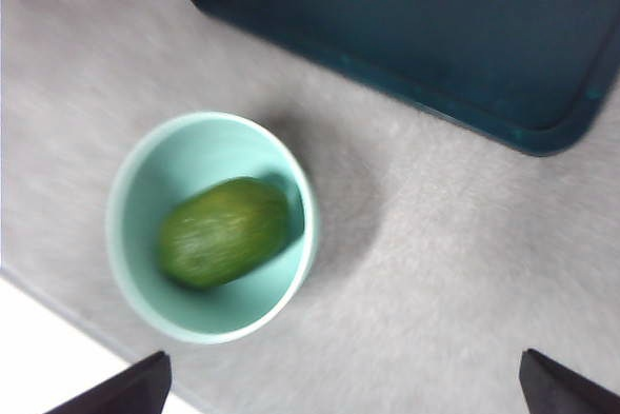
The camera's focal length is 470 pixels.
fingertip plane to the bowl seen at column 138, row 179 - 0.162 meters
shift to point the jaws at the flat dark tray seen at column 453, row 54 - right by 0.060 meters and up by 0.079 meters
the avocado separation from fingertips - 0.154 meters
the bowl vert. offset from the tool axis, wrist cam - up by 0.013 meters
fingertip-to-bowl lateral offset - left by 0.117 meters
